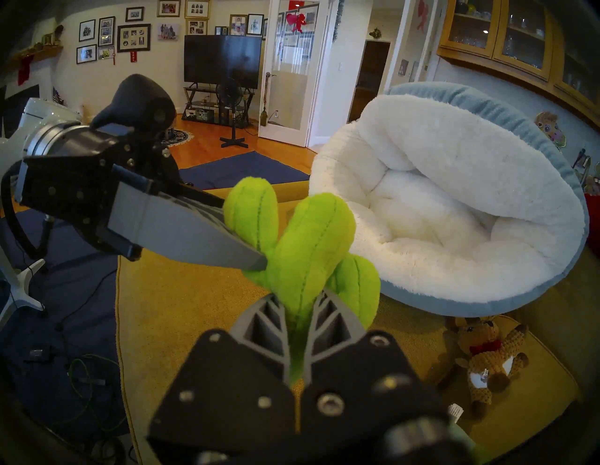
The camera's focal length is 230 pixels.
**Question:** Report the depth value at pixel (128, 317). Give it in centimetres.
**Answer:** 32.8 centimetres

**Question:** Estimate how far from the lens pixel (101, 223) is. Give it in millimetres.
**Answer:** 108 millimetres

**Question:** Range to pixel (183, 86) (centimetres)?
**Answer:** 392.6 centimetres

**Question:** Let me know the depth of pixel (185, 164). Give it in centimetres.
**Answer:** 245.0 centimetres

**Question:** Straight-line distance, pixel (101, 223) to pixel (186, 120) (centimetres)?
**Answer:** 478.0 centimetres

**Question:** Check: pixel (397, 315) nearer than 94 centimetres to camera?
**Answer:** yes

